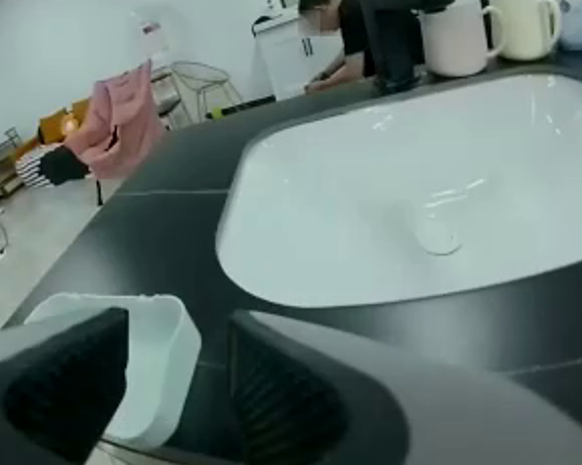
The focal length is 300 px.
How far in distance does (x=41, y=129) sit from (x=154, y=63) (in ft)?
5.880

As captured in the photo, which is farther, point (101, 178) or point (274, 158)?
point (101, 178)

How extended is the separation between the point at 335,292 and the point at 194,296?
0.301 ft

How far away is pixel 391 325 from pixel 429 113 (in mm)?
276

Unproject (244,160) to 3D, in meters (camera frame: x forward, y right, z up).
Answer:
(0.353, -0.052, 0.085)

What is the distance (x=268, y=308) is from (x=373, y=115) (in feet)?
0.946

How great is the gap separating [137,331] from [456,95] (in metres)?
0.414

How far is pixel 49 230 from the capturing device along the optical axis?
1884mm

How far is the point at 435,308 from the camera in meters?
0.167

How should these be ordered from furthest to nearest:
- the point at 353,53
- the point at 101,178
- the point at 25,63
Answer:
the point at 25,63, the point at 101,178, the point at 353,53

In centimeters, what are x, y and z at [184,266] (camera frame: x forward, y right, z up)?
(22.9, -8.0, -2.9)

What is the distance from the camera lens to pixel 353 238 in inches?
9.08

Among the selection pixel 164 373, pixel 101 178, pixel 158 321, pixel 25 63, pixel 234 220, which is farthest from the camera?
pixel 25 63

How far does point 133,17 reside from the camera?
2.115m

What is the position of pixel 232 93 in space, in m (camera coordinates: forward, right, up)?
(2.637, -0.493, 1.296)

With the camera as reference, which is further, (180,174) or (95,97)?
(95,97)

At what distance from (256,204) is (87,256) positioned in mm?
177

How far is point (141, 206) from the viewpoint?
31.6 cm

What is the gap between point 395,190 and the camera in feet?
0.872

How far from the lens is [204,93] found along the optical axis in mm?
2525

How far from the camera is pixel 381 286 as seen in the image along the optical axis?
0.190 m

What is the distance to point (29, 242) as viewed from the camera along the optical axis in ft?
5.904

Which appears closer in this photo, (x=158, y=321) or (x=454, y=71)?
(x=158, y=321)
